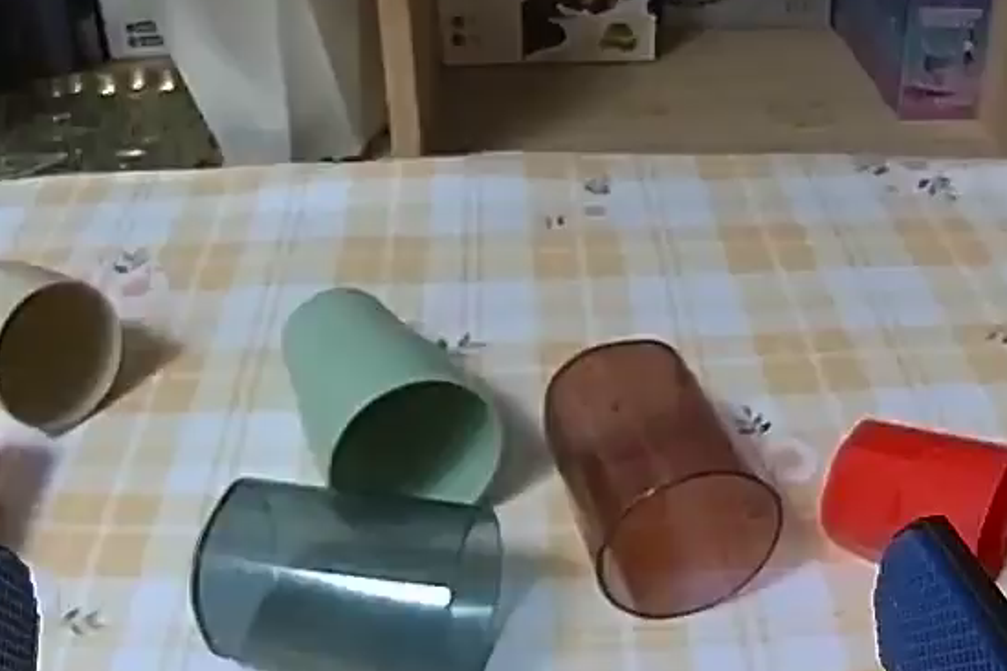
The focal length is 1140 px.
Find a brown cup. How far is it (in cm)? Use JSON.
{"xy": [672, 510], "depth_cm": 36.6}
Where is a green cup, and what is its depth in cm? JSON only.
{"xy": [367, 352], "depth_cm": 43.8}
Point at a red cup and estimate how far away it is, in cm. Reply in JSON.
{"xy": [886, 477], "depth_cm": 38.2}
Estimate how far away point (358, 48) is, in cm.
71.8
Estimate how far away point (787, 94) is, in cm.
82.2
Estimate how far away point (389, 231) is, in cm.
64.3
